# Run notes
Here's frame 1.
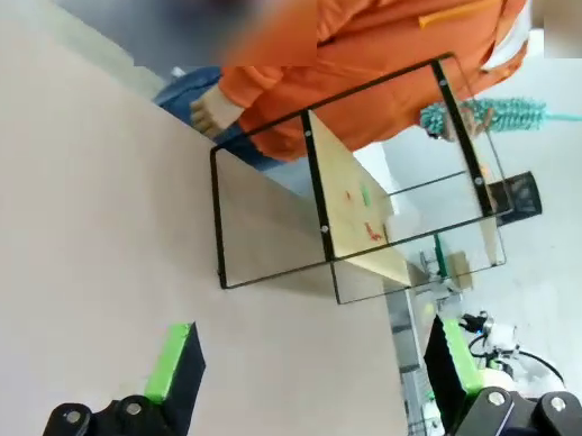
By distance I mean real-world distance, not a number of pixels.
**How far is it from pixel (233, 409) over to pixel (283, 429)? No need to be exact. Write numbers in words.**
Eleven centimetres

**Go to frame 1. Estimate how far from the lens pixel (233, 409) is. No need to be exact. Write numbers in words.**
Forty-five centimetres

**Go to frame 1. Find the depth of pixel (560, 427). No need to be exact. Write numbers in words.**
Seven centimetres

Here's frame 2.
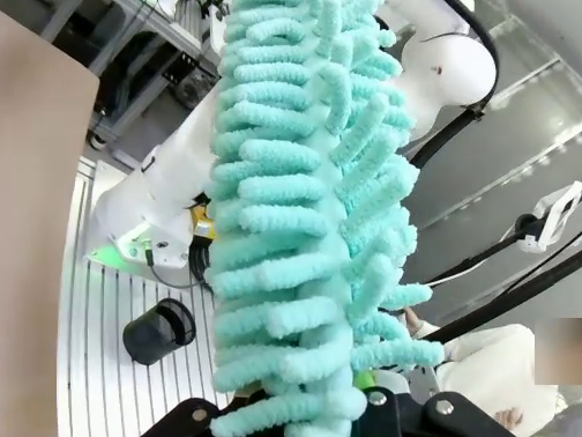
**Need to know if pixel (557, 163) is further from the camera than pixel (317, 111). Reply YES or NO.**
YES

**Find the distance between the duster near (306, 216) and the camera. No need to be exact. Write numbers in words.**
Ten centimetres

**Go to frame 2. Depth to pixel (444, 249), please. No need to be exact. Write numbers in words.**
Two hundred twenty-four centimetres

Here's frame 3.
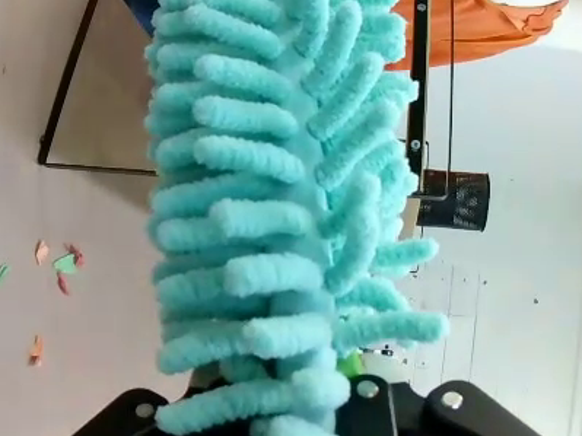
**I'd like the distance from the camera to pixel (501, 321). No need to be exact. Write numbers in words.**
Three hundred seventy-one centimetres

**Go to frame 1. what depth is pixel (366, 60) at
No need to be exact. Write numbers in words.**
Sixty-nine centimetres

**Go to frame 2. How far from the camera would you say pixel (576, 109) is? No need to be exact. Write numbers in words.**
One hundred ninety-two centimetres

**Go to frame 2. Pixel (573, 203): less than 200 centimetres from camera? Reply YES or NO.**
YES

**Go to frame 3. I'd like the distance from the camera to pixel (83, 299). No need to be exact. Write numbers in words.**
Fifty-five centimetres

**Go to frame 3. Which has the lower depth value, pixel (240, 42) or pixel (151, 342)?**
Pixel (240, 42)

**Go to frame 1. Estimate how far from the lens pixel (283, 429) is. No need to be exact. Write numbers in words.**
Fifty-two centimetres

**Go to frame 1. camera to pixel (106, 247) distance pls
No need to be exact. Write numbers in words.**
Thirty-eight centimetres

